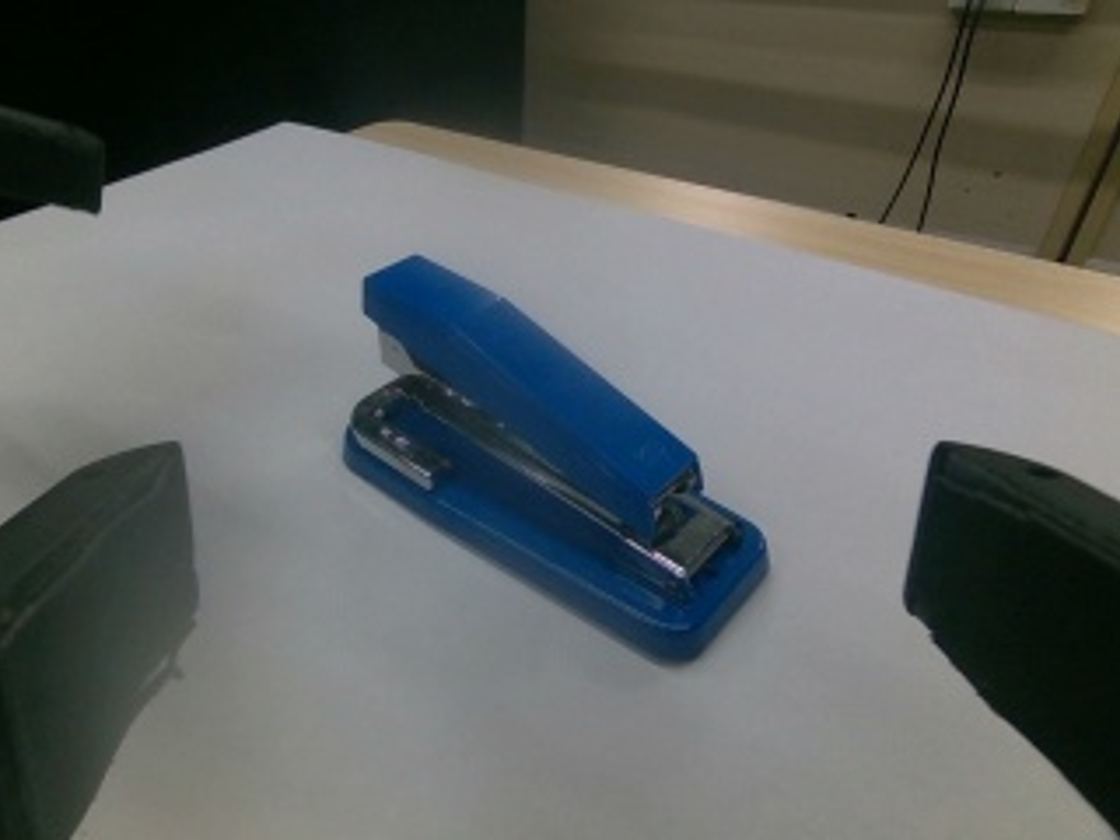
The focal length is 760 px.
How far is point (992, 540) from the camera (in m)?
0.076
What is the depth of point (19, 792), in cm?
5.9
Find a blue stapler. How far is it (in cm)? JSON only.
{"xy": [498, 439], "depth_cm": 22.1}
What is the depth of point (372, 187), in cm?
45.0
